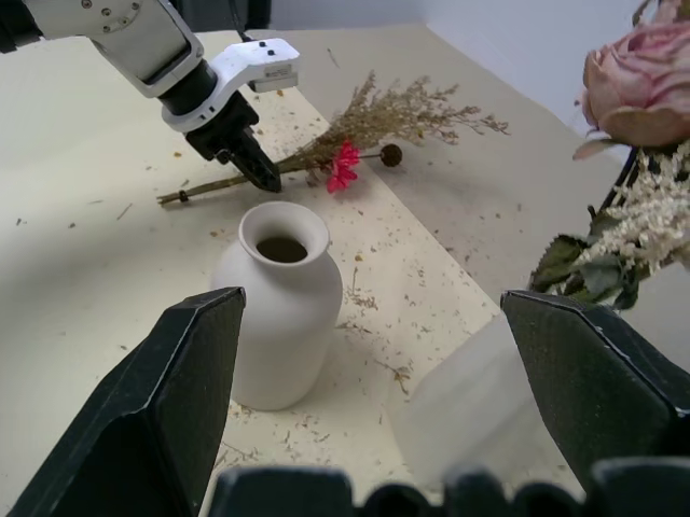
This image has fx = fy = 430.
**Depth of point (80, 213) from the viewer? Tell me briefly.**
14.4 in.

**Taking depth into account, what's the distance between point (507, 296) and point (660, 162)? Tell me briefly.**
Approximately 3.1 in.

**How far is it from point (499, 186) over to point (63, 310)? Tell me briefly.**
Somewhere around 18.7 in.

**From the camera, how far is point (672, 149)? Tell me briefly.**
I'd say 5.5 in.

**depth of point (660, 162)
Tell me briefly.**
5.4 in.

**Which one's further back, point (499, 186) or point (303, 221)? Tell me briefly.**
Point (499, 186) is the more distant one.

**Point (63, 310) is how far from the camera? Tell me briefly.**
Point (63, 310) sits about 12.0 in away.

